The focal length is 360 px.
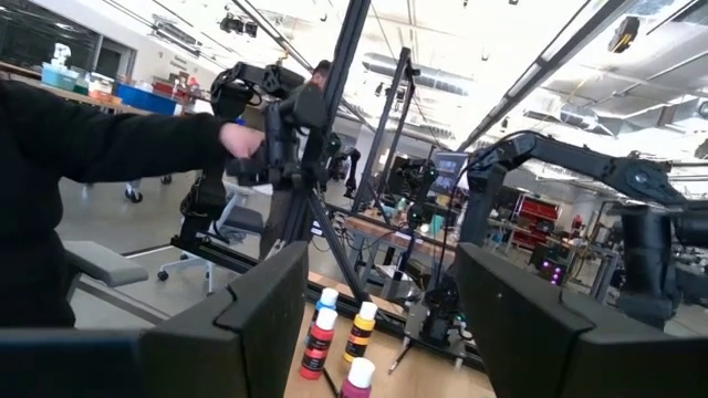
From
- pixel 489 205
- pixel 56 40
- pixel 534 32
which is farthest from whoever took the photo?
pixel 56 40

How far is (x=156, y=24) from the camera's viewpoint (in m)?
5.004

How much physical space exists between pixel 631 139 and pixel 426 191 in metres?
4.096

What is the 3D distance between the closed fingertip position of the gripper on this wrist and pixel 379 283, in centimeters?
336.5

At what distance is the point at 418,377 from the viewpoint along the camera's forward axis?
0.611 metres

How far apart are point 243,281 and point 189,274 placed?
2.870 meters

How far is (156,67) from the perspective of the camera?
5117 millimetres

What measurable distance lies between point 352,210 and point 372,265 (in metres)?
1.280

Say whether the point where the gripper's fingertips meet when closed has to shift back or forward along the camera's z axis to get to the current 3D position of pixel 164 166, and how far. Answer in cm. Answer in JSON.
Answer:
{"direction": "forward", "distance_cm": 47.0}

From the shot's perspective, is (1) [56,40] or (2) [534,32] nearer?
(2) [534,32]

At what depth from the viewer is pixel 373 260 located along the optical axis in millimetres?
3306

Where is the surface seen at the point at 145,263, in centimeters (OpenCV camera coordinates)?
(-151.8, 49.2, 261.9)

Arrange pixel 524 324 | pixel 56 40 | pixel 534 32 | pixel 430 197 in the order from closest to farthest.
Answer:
pixel 524 324 → pixel 430 197 → pixel 534 32 → pixel 56 40

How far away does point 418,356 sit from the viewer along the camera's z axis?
0.686 metres

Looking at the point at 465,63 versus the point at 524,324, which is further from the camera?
the point at 465,63

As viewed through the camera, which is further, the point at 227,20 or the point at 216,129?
the point at 227,20

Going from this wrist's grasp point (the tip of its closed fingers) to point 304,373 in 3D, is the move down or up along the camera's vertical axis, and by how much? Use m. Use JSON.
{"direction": "down", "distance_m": 0.237}

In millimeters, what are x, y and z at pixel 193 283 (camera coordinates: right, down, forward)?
(-1120, 611, 2513)

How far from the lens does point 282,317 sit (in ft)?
0.259

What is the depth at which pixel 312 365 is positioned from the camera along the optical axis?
1.687 ft

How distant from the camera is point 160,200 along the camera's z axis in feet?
14.045

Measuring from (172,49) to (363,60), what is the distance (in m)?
2.793

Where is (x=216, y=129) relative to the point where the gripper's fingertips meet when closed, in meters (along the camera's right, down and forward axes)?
(-0.232, -0.127, 0.474)

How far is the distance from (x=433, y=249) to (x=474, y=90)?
11.909ft

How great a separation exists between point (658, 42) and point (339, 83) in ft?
12.717

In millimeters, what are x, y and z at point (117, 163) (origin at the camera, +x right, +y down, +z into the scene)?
(-366, -52, 557)

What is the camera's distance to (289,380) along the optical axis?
0.503m
